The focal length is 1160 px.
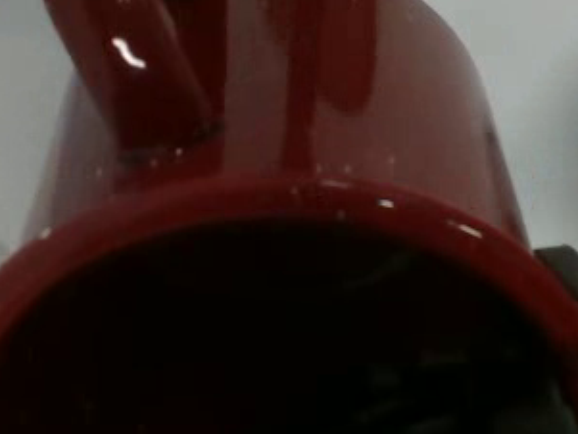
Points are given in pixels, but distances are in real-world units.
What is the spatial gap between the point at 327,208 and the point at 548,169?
250 mm

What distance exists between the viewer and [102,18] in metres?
0.134

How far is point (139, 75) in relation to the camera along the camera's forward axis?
137mm

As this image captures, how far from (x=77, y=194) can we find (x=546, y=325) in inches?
2.39

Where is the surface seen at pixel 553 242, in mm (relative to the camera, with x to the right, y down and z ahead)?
(86, 8, 374)

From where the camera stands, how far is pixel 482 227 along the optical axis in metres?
0.140

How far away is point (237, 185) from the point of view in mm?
133

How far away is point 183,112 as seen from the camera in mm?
141

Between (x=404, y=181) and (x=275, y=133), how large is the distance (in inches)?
0.68

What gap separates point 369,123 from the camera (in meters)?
0.150

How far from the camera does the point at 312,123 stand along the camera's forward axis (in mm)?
146

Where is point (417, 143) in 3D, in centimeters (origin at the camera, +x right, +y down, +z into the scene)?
(1.7, -1.0, 15.1)

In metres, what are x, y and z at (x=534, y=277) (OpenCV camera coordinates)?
(0.031, 0.008, 0.143)

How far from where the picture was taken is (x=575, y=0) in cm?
36.1

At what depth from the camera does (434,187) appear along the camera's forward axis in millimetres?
142
